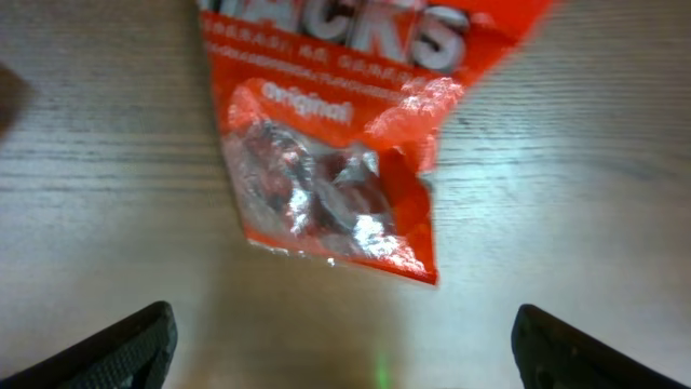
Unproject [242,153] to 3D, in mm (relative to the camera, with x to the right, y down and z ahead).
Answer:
(-49, -19, 173)

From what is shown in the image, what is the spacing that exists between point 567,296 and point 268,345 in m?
0.240

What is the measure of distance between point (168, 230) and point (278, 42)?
135mm

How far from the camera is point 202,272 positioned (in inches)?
9.29

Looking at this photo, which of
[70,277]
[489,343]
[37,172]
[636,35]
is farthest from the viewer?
[489,343]

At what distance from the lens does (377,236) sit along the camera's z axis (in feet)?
0.653

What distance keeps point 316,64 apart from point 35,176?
0.539 ft

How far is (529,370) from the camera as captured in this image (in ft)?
0.285

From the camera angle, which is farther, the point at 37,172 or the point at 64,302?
the point at 64,302

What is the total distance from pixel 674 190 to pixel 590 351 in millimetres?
196

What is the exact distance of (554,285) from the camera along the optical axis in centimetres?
25.1

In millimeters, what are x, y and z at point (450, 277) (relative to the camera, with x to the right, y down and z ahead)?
(75, 58, 243)

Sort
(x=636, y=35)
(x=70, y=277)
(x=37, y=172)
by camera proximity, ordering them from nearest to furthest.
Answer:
(x=636, y=35) < (x=37, y=172) < (x=70, y=277)

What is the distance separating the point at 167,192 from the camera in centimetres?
19.3

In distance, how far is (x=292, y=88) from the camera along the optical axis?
0.150 meters

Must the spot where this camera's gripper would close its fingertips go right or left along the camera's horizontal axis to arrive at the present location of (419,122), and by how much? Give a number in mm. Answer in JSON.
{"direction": "right", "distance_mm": 36}

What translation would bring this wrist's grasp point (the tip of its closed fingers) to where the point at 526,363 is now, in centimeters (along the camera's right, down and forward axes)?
(4.7, 0.8, -0.7)

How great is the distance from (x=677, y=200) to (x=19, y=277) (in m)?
0.419

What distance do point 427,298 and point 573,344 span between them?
0.636 feet

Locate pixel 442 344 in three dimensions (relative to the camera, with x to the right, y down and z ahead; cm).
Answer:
(8.6, 13.0, 30.0)

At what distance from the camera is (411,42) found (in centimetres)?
14.4

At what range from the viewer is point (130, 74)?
6.01 inches

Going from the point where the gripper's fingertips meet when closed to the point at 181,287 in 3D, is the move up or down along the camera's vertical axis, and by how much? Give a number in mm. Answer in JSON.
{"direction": "down", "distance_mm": 32}

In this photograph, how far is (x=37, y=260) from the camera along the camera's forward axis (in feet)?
0.742

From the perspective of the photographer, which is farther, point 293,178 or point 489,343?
point 489,343

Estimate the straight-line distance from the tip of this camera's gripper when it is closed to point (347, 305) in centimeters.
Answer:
17.4

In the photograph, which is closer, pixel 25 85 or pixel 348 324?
pixel 25 85
